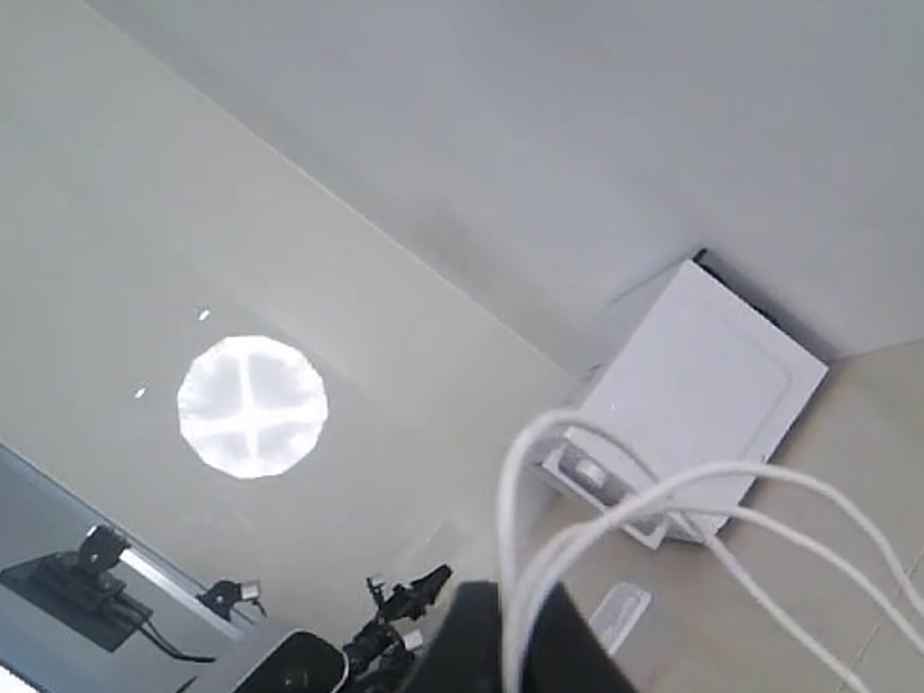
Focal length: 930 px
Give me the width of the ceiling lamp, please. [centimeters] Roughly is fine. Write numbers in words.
thirty-three centimetres
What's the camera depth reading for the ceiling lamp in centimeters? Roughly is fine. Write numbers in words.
two hundred nineteen centimetres
